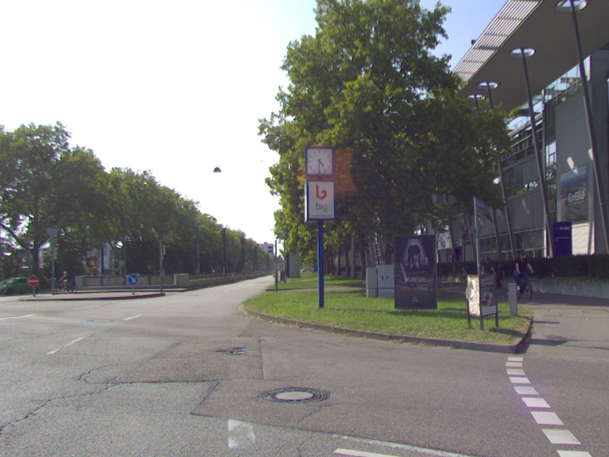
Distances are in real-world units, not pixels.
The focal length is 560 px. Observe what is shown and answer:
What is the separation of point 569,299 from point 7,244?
180ft

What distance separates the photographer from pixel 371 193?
2823 centimetres

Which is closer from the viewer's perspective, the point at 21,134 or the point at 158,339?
the point at 158,339

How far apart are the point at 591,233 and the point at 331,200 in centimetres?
3339

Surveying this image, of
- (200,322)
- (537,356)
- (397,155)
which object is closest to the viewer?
(537,356)

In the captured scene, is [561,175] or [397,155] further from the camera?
[561,175]

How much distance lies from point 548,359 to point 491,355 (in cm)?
101

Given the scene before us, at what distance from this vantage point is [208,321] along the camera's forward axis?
55.4ft

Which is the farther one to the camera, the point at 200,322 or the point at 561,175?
the point at 561,175

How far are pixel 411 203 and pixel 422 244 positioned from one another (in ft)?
33.1

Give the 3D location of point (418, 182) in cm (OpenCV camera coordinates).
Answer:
(584, -227, 2807)

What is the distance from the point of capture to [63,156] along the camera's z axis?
64329 millimetres

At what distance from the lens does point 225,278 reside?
7201 centimetres

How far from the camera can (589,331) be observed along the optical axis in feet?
40.0

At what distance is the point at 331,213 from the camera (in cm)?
1864

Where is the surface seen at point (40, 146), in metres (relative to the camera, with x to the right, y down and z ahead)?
(-27.40, -8.25, 62.09)

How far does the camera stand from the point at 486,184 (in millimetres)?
29145

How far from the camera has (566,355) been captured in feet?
31.7

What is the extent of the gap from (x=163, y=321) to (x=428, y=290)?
324 inches

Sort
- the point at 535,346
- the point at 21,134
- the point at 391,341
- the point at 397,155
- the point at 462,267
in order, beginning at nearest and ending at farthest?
the point at 535,346, the point at 391,341, the point at 397,155, the point at 462,267, the point at 21,134

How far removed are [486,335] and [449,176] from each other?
17.1 meters

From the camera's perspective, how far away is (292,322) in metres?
15.6

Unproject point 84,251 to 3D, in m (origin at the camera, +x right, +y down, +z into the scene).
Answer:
(-27.61, 2.95, 74.07)
